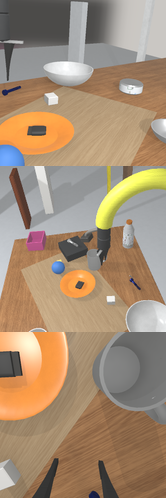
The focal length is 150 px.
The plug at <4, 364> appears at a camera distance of 18.1 centimeters.
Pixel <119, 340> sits 14.5 centimeters from the camera.
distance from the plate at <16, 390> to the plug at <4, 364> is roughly 3.7 centimeters
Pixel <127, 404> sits 12.9 centimeters from the camera.
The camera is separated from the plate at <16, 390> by 20.1 centimeters.
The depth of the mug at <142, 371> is 18.6 centimeters.
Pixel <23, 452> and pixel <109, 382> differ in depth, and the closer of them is pixel <109, 382>.
